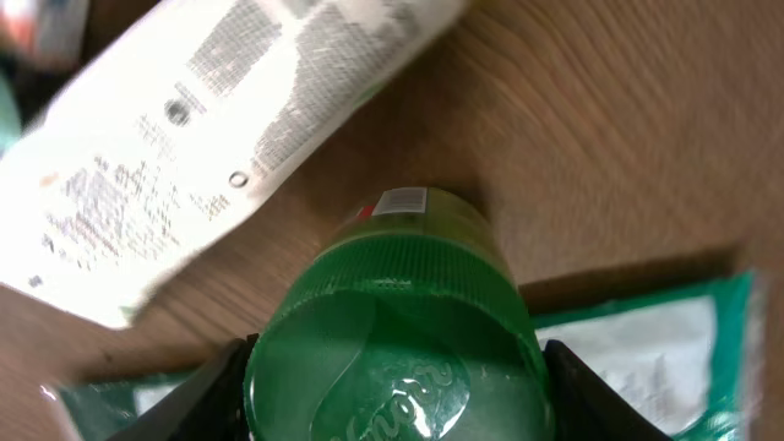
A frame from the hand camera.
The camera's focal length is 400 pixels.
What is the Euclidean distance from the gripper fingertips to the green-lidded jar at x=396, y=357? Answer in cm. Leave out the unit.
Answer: 2.1
